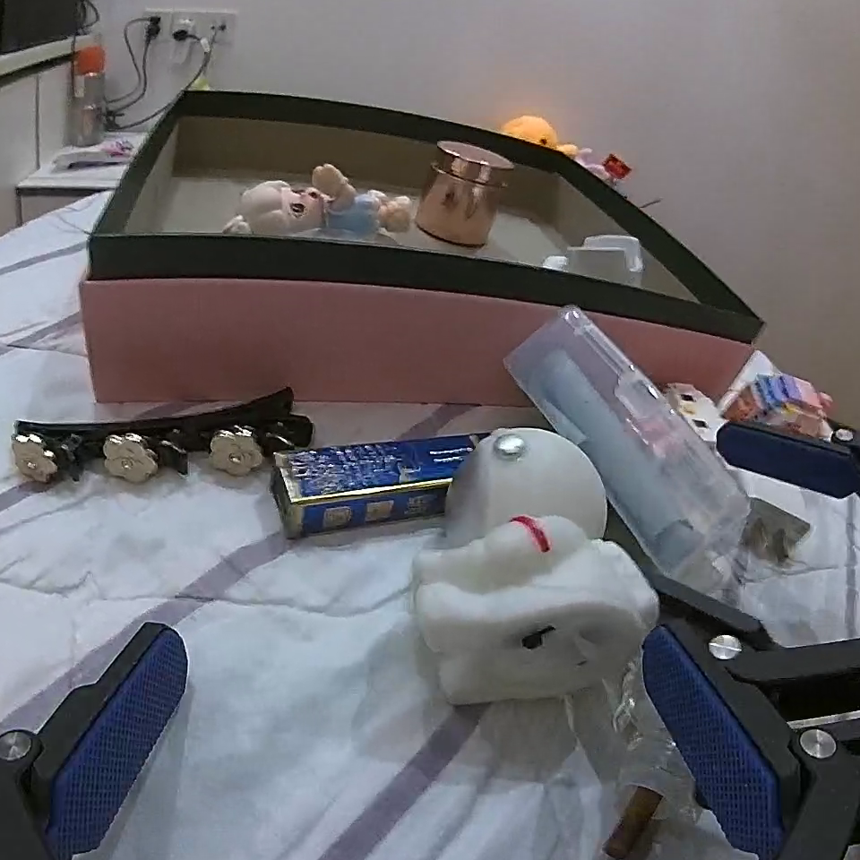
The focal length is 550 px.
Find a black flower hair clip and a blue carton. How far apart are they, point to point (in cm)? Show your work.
Black flower hair clip: pixel (155, 443), depth: about 14.4 cm
Blue carton: pixel (370, 488), depth: about 15.1 cm
Offset in the image plane: about 6.2 cm
Depth offset = 15.1 - 14.4 = 0.7 cm
Distance = sqrt(offset in the image plane^2 + depth offset^2) = sqrt(6.2^2 + 0.7^2) = 6.2 cm
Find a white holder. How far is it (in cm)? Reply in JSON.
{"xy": [603, 255], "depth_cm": 20.6}
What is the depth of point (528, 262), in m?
0.316
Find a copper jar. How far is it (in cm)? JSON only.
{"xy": [464, 193], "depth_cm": 28.1}
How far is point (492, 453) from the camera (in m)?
0.137
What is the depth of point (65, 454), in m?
0.133
